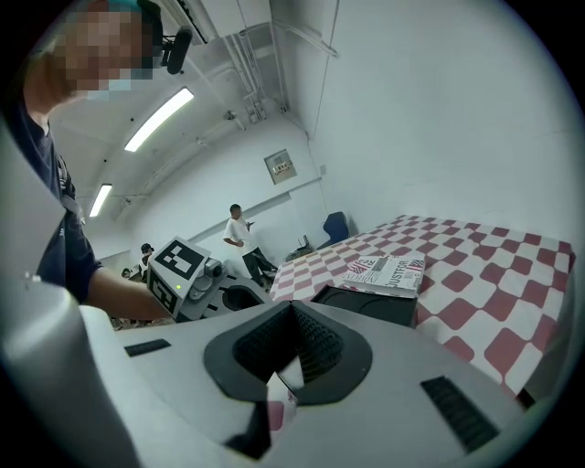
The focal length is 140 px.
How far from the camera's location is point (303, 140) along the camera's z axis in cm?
236.7

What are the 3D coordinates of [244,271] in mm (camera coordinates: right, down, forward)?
(-1029, 818, 2829)

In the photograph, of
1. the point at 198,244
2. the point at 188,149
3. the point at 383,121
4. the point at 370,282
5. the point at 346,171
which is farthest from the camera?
the point at 198,244

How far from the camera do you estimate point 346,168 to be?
58.86 inches

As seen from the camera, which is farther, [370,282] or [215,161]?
[215,161]

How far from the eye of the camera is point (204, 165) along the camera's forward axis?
96.14 inches

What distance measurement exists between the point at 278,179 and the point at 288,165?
325 millimetres

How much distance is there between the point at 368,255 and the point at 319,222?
206.7 centimetres

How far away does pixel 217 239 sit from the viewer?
272.8cm

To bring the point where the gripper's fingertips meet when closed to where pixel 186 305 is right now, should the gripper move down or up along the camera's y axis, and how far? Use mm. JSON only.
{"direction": "down", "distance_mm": 37}

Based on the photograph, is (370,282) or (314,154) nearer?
(370,282)

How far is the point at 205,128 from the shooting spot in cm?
202.3

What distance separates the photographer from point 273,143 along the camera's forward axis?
7.808ft

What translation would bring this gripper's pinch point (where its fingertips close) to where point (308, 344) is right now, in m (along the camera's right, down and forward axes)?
(0.017, 0.019, -0.031)

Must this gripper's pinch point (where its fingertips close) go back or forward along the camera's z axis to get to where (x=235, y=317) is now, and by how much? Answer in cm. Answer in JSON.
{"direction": "back", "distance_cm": 3.2}

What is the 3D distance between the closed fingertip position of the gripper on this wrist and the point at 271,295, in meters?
0.582

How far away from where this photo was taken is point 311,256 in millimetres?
915

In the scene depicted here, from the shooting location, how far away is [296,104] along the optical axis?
188.7 centimetres

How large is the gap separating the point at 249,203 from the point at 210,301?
2.624 meters

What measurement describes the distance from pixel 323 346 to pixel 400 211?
3.867 feet

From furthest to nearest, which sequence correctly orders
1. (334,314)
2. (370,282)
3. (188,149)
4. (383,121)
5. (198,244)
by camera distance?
(198,244)
(188,149)
(383,121)
(370,282)
(334,314)

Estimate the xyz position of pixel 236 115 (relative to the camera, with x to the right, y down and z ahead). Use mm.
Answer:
(-883, -1852, 1700)

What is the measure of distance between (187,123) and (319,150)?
2.411 meters

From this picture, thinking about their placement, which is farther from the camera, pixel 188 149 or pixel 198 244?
pixel 198 244

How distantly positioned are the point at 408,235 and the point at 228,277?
0.790 meters

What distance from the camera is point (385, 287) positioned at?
33.2 cm

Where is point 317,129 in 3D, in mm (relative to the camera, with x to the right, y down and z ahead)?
(365, -1501, 1708)
